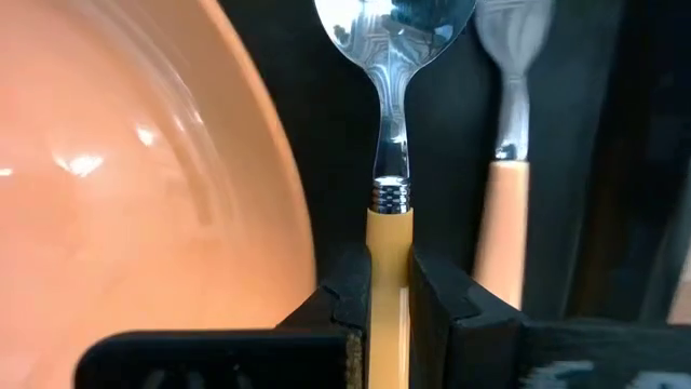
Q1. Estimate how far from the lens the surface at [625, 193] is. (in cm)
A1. 11.5 centimetres.

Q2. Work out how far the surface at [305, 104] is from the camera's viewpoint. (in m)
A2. 0.113 metres.

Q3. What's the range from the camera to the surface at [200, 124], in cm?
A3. 11.1 centimetres.

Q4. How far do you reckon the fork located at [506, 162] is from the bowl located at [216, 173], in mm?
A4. 96 millimetres.

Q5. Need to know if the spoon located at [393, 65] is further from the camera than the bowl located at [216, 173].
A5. Nope.

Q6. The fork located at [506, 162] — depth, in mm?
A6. 115 millimetres.

